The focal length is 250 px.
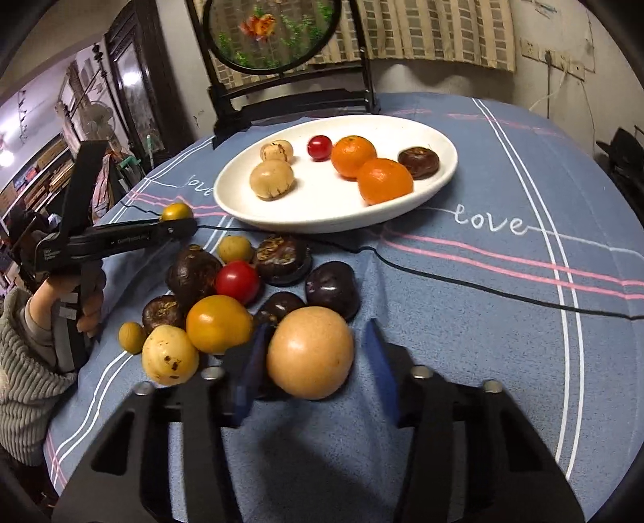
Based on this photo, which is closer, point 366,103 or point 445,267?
point 445,267

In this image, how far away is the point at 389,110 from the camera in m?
0.396

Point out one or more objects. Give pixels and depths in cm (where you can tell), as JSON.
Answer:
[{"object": "large tan round fruit", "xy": [310, 352], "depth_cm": 10.0}, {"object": "black stand", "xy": [295, 103], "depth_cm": 43.0}, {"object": "plate", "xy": [282, 217]}]

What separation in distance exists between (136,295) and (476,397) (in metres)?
0.273

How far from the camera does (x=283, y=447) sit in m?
0.094

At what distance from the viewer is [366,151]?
21.3 centimetres

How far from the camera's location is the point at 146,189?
37.9cm

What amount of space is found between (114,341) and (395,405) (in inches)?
9.18

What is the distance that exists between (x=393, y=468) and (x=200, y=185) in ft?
1.247

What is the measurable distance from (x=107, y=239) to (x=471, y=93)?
117.1cm

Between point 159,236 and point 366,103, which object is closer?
point 159,236

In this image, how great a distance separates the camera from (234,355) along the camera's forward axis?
0.089m

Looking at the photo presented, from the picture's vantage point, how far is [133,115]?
3.800 feet

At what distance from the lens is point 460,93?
0.711 meters

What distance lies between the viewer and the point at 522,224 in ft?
0.494

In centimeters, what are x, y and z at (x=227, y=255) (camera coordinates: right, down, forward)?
(-7.0, -0.6, 18.1)

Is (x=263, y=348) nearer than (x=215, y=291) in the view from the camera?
Yes

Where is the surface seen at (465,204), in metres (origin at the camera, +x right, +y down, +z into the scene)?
(0.127, -0.051, 0.184)
